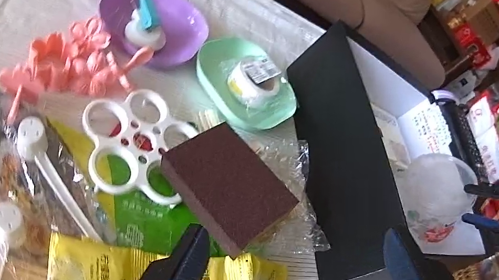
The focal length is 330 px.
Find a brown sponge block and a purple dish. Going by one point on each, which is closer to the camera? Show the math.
Brown sponge block: at (229, 193), depth ≈ 23.6 cm
Purple dish: at (180, 24), depth ≈ 35.9 cm
Compare the depths: 23.6 < 35.9
Closer: brown sponge block
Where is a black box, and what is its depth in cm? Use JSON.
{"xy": [346, 164], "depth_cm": 33.4}
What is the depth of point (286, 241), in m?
0.306
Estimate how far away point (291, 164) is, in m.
0.326
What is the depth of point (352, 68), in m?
0.368
